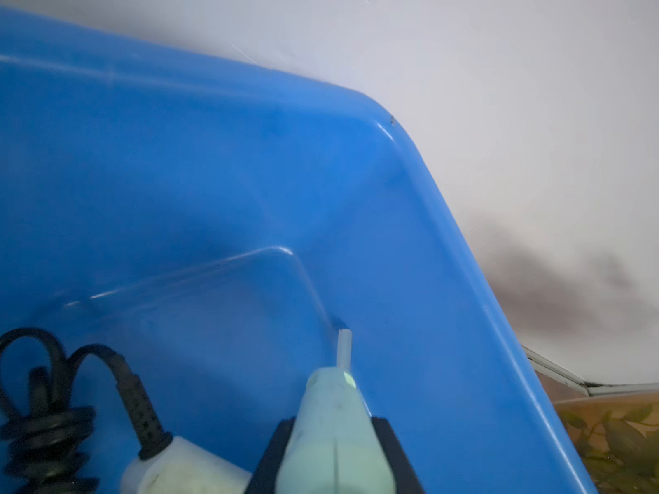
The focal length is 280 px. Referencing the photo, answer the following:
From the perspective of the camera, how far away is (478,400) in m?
0.173

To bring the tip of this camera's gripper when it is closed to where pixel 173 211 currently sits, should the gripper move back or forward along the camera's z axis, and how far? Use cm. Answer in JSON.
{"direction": "forward", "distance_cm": 4.5}

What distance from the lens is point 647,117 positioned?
168 mm

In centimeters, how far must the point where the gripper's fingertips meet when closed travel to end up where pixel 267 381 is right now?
10.4

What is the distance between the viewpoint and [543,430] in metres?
0.153

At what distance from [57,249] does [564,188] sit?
309 mm

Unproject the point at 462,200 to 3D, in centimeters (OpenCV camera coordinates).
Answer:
(10.9, -3.4, 23.3)

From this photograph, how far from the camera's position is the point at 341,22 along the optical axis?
0.491 ft

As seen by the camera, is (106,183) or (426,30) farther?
(426,30)

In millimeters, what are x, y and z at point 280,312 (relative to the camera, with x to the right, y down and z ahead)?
(-37, 48, 208)

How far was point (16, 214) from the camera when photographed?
98mm

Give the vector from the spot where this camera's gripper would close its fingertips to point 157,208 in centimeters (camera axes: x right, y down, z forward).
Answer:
(-7.9, -7.4, 3.9)

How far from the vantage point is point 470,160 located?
0.204 metres

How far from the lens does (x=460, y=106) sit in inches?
6.91

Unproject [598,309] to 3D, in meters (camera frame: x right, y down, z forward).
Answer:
(0.323, 0.071, 0.333)

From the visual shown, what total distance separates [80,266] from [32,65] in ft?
0.289

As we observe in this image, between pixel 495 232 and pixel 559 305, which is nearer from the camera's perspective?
pixel 495 232

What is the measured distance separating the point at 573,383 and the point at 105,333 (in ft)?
2.412

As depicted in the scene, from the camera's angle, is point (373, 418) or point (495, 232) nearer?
point (373, 418)

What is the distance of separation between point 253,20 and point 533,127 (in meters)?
0.174

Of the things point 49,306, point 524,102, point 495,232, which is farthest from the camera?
point 495,232

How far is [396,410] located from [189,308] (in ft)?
0.559

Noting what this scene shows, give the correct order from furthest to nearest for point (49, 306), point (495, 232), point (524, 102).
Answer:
point (495, 232), point (524, 102), point (49, 306)

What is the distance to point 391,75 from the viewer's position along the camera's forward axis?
16.6 centimetres

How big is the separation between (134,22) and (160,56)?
3.97 inches

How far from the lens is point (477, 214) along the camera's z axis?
0.243 metres

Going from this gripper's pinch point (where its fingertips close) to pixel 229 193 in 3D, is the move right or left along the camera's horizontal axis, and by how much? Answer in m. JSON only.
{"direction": "left", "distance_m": 0.051}
